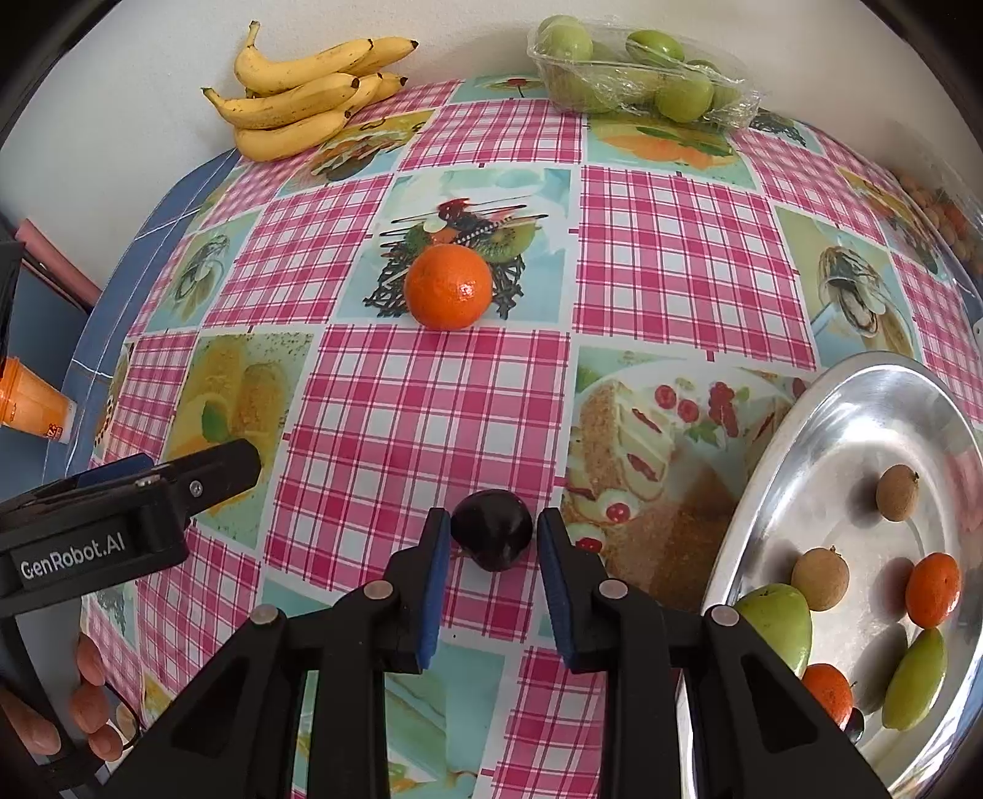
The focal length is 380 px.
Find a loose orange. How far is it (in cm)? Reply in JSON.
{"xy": [449, 286], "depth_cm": 13.7}
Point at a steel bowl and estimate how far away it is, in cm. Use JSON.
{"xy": [799, 443], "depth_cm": 9.8}
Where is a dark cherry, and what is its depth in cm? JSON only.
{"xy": [492, 541], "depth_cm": 11.5}
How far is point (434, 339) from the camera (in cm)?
16.4
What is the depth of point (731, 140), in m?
0.183
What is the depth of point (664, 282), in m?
0.154
